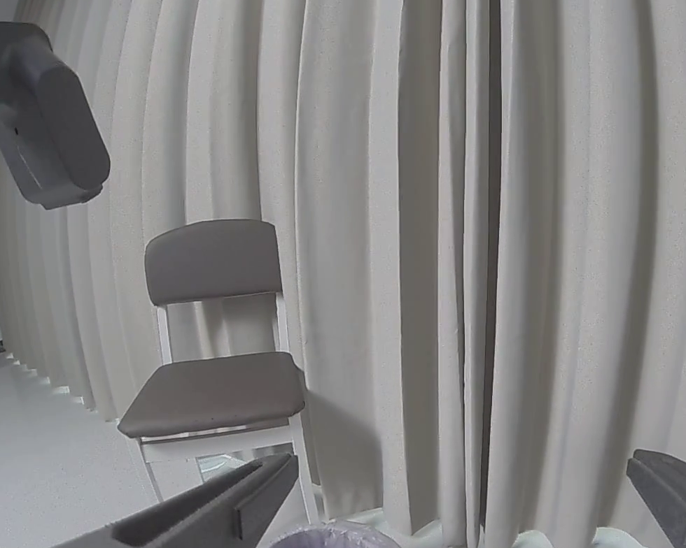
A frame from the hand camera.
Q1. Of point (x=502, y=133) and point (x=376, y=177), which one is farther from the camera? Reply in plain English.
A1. Point (x=376, y=177) is farther.

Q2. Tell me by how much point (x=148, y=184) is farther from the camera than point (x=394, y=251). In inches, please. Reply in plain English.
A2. Point (x=148, y=184) sits 14.9 inches further back.

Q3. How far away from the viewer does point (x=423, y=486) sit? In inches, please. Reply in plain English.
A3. It's about 31.1 inches away.

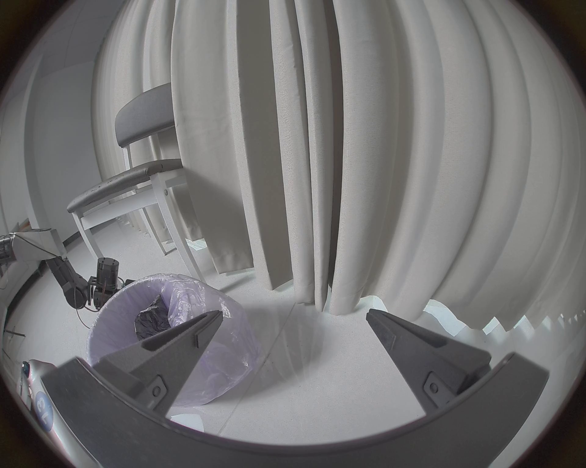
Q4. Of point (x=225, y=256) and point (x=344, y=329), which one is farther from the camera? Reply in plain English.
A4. Point (x=225, y=256) is farther.

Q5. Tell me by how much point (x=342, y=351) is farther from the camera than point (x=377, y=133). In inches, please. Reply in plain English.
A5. Point (x=342, y=351) sits 5.7 inches further back.

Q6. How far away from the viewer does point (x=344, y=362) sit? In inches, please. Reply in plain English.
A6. It's about 12.0 inches away.

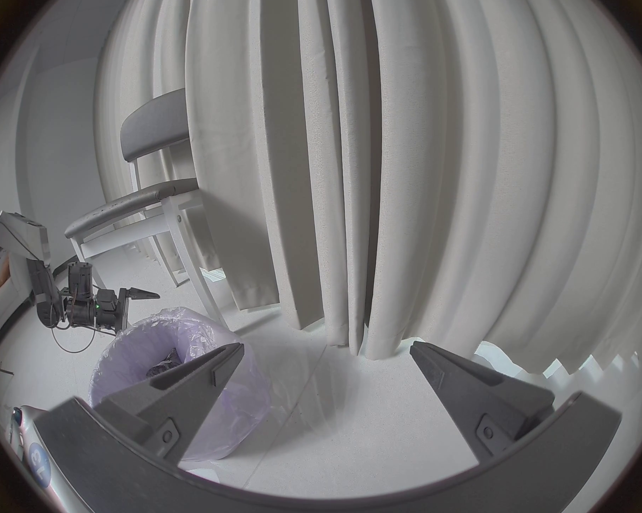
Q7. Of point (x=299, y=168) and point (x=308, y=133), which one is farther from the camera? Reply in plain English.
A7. Point (x=299, y=168) is farther.

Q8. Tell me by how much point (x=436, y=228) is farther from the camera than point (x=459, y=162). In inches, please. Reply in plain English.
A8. Point (x=436, y=228) sits 2.5 inches further back.

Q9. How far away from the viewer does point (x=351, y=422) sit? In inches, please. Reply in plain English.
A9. It's about 11.6 inches away.

